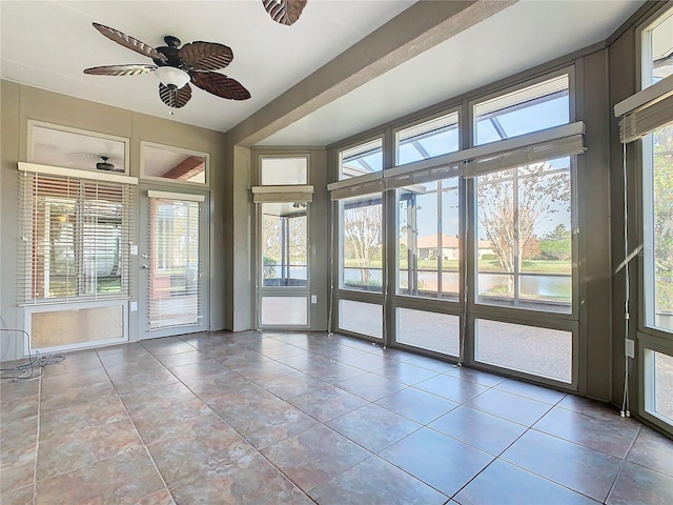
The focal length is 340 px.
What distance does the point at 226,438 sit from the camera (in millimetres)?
2166

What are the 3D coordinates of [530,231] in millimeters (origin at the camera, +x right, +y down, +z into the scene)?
(1849, -195, 3205)

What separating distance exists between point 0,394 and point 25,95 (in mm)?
3183

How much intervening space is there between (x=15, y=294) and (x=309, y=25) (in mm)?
4180

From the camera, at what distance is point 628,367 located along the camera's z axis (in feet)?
8.30

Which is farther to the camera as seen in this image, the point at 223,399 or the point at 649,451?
the point at 223,399

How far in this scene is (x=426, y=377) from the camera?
10.7 ft

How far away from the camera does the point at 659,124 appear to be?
2188 mm

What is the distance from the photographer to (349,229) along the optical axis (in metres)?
5.07

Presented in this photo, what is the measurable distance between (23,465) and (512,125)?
14.6 ft

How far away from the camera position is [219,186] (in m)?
5.27

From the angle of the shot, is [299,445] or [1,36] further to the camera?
[1,36]

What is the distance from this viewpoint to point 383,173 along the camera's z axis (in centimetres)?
439

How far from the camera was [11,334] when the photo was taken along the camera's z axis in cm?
371

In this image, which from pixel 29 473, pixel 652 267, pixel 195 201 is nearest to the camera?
pixel 29 473

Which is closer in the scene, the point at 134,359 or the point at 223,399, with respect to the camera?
the point at 223,399

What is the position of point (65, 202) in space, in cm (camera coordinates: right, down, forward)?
(-325, -60, 404)

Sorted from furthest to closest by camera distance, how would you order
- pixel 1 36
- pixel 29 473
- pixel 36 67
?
pixel 36 67 → pixel 1 36 → pixel 29 473

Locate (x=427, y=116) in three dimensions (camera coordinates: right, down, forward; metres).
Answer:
(1.08, -1.62, 4.00)

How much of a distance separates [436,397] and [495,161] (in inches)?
89.6

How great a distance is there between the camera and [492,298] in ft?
11.3

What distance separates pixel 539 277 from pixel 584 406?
110 centimetres

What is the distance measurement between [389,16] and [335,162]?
8.62ft
